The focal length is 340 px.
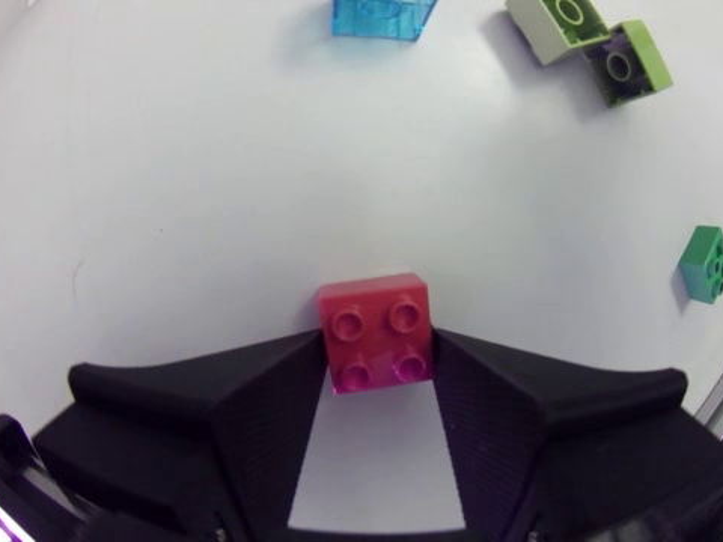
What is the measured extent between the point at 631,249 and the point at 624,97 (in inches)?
2.74

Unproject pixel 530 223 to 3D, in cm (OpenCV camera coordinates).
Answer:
(6.4, -1.7, 11.6)

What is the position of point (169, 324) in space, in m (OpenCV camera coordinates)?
(-0.072, 0.021, 0.113)

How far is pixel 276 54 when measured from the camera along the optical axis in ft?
0.328

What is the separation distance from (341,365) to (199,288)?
57mm

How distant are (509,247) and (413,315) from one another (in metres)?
0.049

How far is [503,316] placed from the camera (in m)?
0.121

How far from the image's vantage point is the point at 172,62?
0.097 meters

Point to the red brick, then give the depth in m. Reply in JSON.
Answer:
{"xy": [378, 322], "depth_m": 0.097}

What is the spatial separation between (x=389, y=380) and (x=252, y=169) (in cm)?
8.0

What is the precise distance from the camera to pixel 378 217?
11.2cm

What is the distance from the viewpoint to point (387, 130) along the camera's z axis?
0.107m

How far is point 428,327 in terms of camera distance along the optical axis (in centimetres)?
9.9

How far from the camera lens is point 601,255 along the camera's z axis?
121 mm

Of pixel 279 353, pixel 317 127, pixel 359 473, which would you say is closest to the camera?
pixel 279 353

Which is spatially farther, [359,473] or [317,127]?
[359,473]

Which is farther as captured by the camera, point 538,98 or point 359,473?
point 359,473

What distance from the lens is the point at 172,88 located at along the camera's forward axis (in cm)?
9.9
